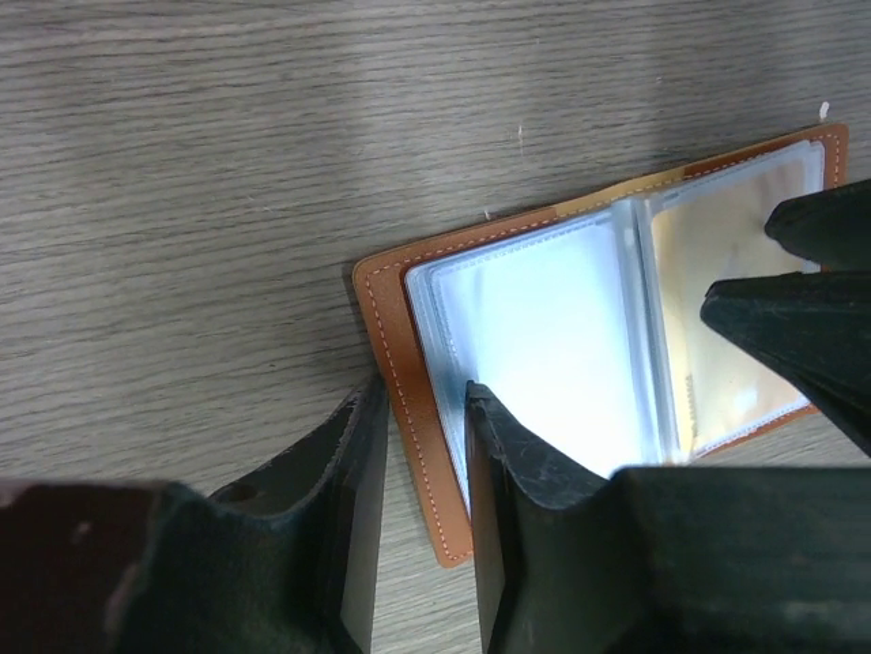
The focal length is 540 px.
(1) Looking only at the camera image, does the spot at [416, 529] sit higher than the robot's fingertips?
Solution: no
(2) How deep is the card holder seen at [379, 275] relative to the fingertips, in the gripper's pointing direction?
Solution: 2.0 cm
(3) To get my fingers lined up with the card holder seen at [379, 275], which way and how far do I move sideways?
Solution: 1.2 cm left
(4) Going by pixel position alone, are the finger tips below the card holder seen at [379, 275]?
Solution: yes
